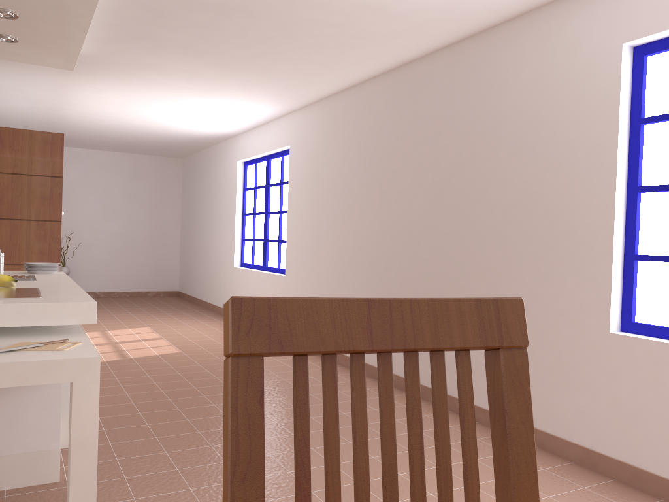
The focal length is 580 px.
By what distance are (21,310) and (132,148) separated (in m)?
7.43

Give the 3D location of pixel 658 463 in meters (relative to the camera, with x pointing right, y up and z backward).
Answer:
(1.49, -0.97, -2.65)

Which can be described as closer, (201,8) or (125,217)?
(201,8)

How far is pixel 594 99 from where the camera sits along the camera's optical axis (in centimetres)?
300

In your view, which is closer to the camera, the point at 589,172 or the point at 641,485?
the point at 641,485

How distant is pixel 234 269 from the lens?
310 inches

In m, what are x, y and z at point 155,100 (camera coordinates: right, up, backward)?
(-1.85, 1.56, -5.99)

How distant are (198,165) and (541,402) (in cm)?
749

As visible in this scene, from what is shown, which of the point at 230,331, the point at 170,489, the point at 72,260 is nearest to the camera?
the point at 230,331

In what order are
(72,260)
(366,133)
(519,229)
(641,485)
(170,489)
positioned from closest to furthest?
1. (170,489)
2. (641,485)
3. (519,229)
4. (366,133)
5. (72,260)

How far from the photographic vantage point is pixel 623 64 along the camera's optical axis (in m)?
2.87

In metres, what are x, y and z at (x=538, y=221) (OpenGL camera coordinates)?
(1.16, 0.17, -3.30)

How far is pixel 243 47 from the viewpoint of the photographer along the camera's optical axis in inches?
166

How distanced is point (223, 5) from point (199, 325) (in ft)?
14.9

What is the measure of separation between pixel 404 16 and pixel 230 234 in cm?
504

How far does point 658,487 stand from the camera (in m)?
2.64

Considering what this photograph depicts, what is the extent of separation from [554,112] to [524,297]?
106cm

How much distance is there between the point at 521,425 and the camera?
63cm

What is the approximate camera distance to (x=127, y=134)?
817cm

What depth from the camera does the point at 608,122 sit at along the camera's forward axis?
2.92 metres

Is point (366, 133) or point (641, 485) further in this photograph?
point (366, 133)

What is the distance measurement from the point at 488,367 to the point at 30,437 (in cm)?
248

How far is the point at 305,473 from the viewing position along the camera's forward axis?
21.9 inches
